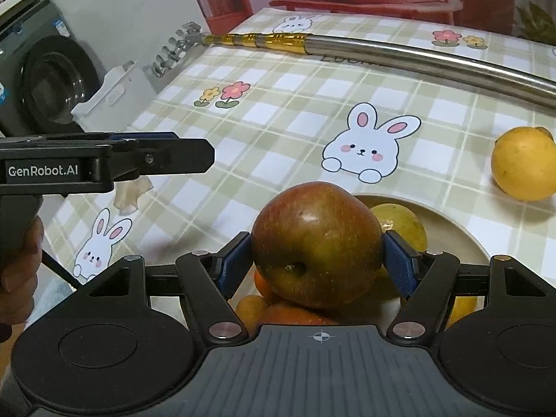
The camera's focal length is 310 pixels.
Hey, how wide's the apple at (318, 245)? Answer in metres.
Something like 0.053 metres.
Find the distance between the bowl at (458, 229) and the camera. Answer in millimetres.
The camera is 191 millimetres from the bowl at (458, 229).
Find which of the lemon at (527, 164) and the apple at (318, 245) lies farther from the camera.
The more distant is the lemon.
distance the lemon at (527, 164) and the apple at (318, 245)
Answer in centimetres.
My estimate is 17.5 centimetres.
